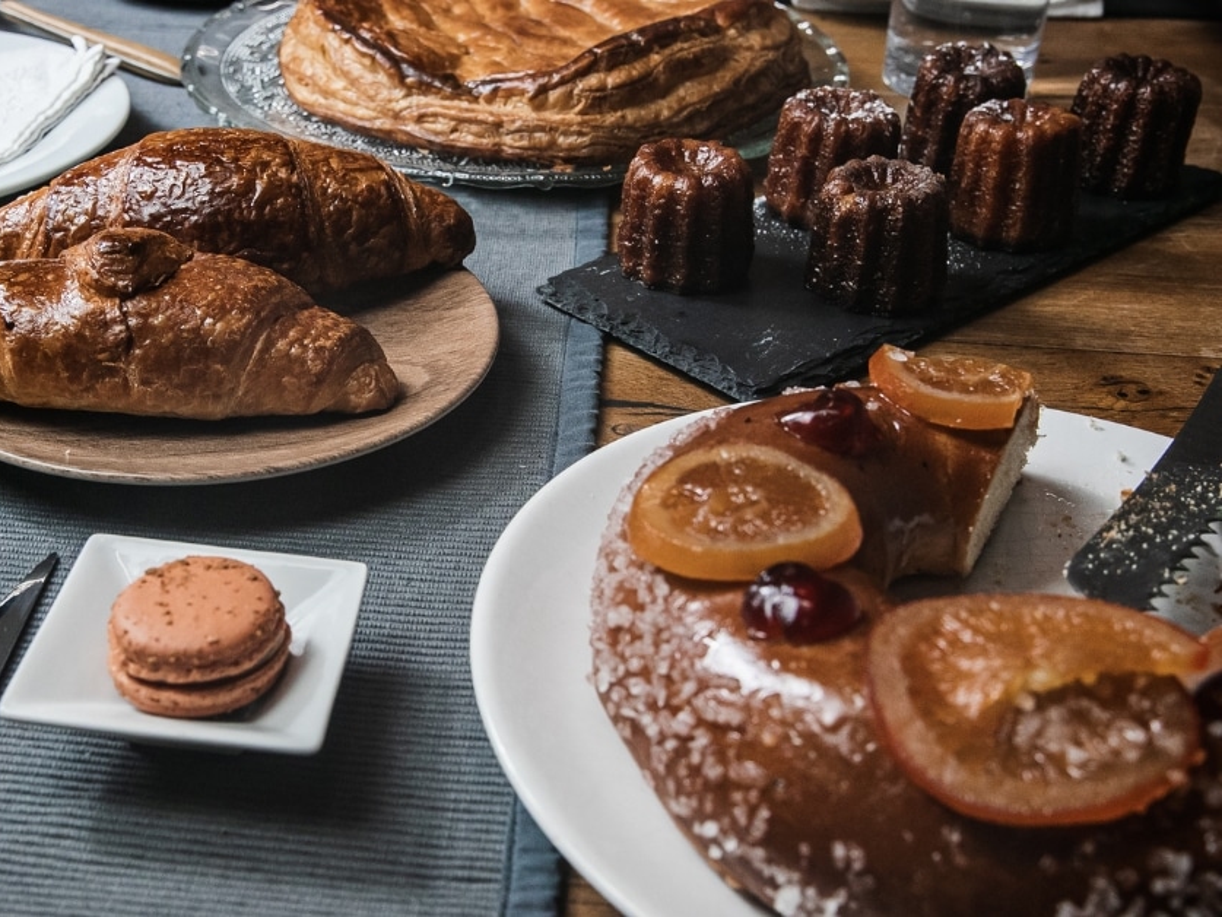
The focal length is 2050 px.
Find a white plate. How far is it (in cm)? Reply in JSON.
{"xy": [8, 174], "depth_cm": 82.4}
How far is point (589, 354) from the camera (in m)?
0.730
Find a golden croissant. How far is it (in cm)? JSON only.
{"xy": [139, 335], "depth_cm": 65.7}
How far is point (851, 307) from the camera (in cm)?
75.4
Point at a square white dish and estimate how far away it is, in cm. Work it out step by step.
Position in the image: (91, 688)
Edges: (21, 663), (349, 643)
Size in pixels = sqrt((349 - 21)^2 + (663 - 643)^2) = 329 px
True size: about 8.7 cm
Depth = focal length * true size / size in pixels = 2050 * 8.7 / 329 = 54.2 cm
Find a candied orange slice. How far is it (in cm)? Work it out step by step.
Position in the image: (1037, 704)
Edges: (869, 687), (1197, 727)
Size in pixels = sqrt((1197 - 869)^2 + (727 - 687)^2) = 330 px
True size: about 7.5 cm
Depth = focal length * true size / size in pixels = 2050 * 7.5 / 330 = 46.6 cm
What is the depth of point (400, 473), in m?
0.663
